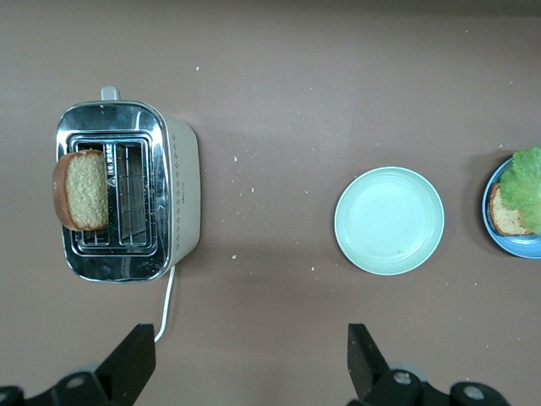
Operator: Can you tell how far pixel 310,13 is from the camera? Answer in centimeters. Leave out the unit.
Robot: 57.4
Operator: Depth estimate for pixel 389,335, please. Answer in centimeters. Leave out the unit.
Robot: 63.1
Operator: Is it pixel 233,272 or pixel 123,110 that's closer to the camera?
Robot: pixel 123,110
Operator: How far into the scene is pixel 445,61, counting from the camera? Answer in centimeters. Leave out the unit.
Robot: 57.6
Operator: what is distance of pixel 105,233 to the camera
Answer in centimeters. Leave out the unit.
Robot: 44.8
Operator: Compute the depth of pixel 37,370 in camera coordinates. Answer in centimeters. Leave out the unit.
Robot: 66.0
